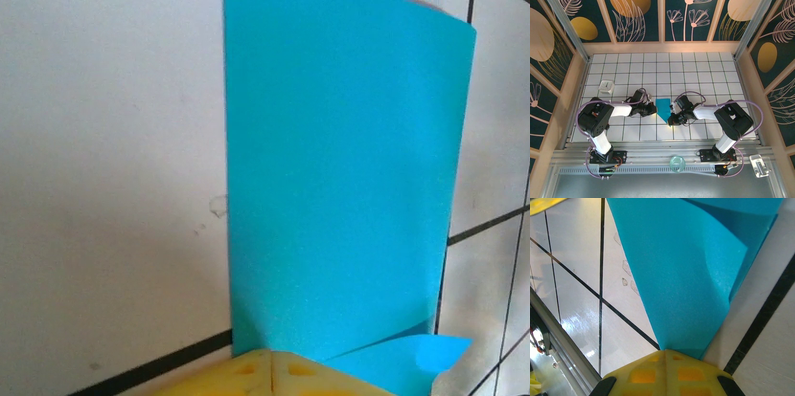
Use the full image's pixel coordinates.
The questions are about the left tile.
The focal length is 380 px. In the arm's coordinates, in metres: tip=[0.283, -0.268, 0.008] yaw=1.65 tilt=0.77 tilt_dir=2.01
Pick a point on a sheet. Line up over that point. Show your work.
Sheet: pixel (339, 192)
Where the gripper would land: (262, 366)
Offset right in the picture ≈ 0.026 m
Offset up in the picture ≈ 0.042 m
Picture right, in the arm's axes = (cos(yaw), sin(yaw)) = (cos(1.65), sin(1.65)) = (-0.079, 0.997)
Picture up, in the arm's axes = (-sin(yaw), cos(yaw)) = (-0.997, -0.079)
Move = offset right · picture right + offset up · picture up = 0.026 · (-0.079, 0.997) + 0.042 · (-0.997, -0.079) = (-0.044, 0.023) m
Target = tip + move = (0.283, -0.268) + (-0.044, 0.023) = (0.239, -0.245) m
Distance to move = √((-0.044)² + 0.023²) = 0.050 m
Lined up before the move (within 0.02 m)? 0.050 ≥ 0.02, so no
